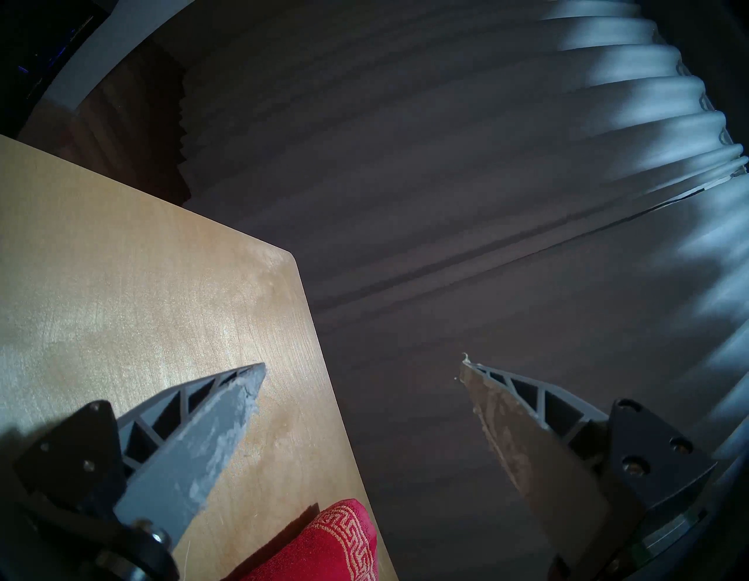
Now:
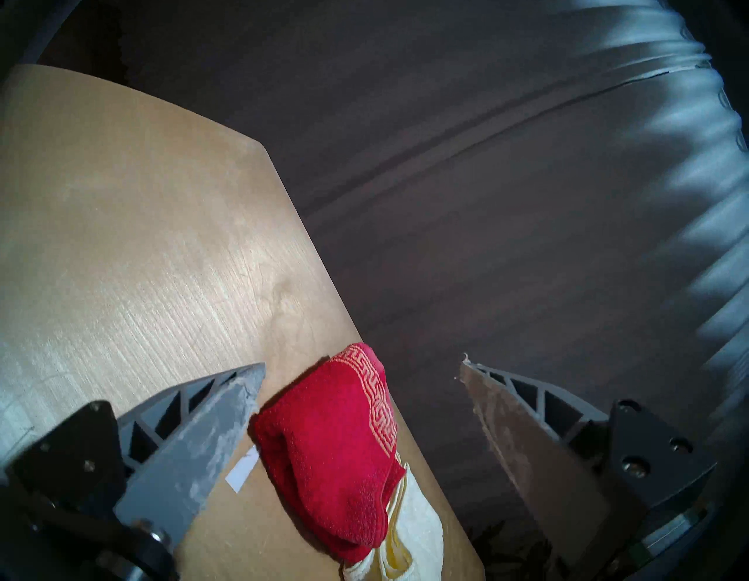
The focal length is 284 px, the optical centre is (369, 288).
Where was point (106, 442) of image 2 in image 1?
on the gripper
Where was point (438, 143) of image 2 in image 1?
[463, 260]
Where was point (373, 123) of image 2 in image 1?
[402, 235]
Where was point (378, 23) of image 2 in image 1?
[419, 141]
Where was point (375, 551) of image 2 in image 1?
out of view
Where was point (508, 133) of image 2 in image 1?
[534, 256]
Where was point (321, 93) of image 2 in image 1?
[358, 201]
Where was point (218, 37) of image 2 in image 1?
[272, 130]
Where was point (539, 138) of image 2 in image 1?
[566, 263]
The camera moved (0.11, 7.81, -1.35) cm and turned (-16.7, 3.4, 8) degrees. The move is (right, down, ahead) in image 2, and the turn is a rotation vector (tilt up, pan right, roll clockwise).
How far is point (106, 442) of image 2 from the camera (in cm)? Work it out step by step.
Same point in image 1: it moves with the camera, so can't triangulate
Depth by eye ≈ 4.3 cm
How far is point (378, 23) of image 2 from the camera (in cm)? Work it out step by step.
Same point in image 1: (419, 141)
Lens distortion: too large to triangulate
Depth by eye ≈ 86.8 cm
